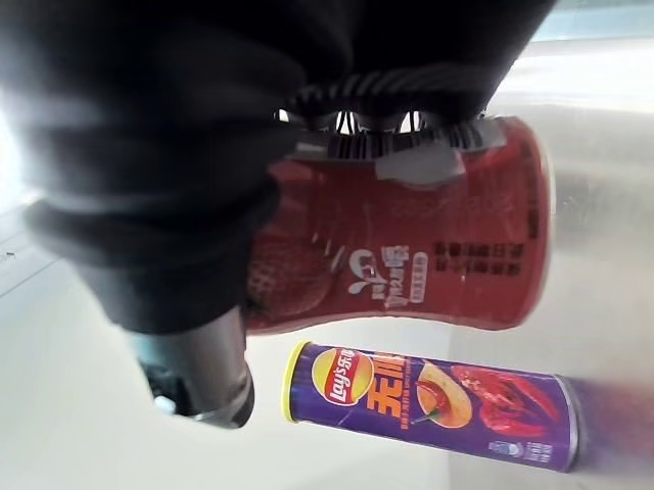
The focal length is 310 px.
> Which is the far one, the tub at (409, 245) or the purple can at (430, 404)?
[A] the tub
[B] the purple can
B
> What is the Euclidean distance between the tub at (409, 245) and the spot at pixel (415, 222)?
0.6cm.
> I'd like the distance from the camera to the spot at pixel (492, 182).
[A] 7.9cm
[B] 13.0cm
A
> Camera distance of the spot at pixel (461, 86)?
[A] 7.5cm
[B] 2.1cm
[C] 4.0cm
A
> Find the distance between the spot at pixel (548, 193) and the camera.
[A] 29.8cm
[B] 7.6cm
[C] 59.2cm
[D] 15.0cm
B
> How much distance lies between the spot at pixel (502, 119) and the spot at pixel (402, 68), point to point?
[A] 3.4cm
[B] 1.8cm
A
